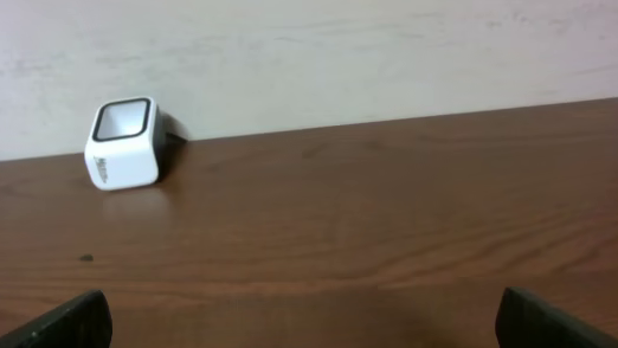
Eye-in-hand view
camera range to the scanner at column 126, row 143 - 48 cm.
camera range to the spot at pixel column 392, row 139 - 56 cm.
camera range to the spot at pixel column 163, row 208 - 45 cm.
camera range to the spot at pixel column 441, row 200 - 41 cm.
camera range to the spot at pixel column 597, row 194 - 40 cm.
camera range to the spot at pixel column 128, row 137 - 48 cm.
